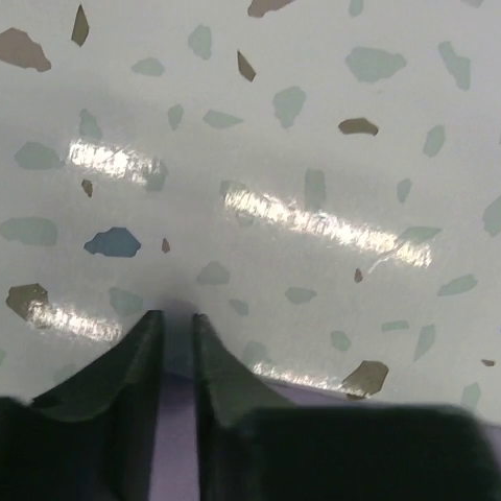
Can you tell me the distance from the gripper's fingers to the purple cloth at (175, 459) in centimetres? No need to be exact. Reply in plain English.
Approximately 6 cm.
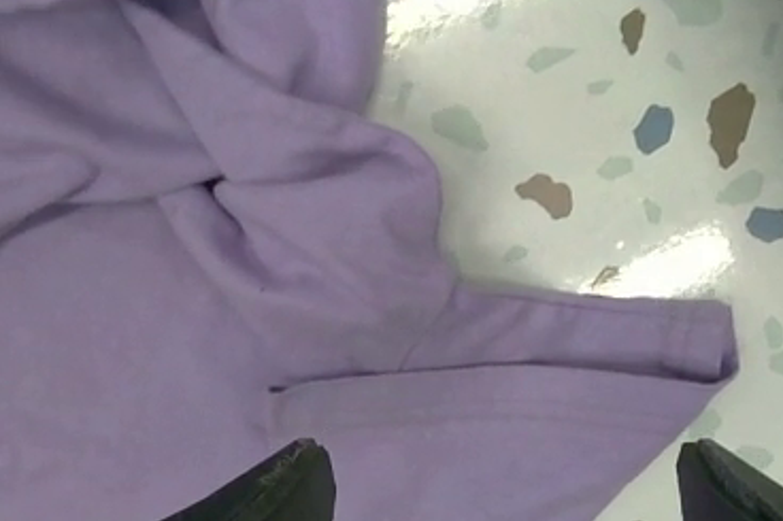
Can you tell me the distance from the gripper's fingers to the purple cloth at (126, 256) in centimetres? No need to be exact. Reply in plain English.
Approximately 18 cm.
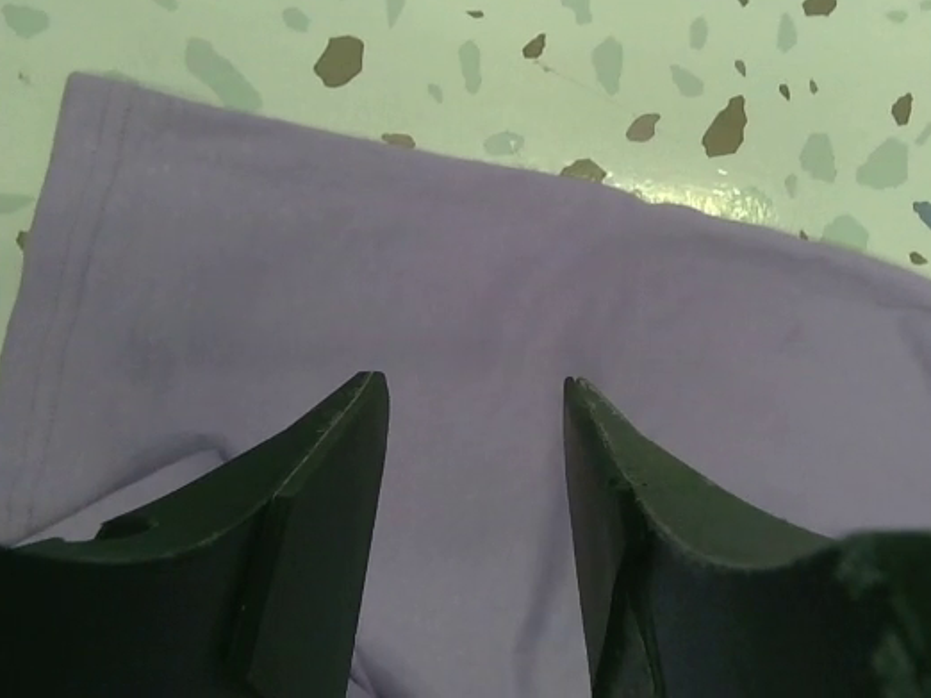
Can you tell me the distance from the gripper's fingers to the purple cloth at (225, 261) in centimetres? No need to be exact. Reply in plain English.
Approximately 12 cm.
